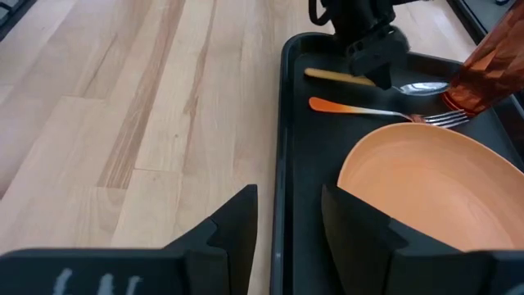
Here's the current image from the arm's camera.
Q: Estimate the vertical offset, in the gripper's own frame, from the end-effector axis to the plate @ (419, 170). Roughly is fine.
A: Down by 3 inches
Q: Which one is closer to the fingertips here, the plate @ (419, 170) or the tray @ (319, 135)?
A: The tray
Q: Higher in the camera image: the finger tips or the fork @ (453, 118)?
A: The fork @ (453, 118)
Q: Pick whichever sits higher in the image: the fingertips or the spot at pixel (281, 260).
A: The fingertips
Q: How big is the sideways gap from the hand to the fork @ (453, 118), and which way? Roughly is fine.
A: Right by 10 inches
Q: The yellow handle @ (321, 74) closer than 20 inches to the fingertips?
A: Yes
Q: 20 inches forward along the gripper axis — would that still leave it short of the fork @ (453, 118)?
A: No
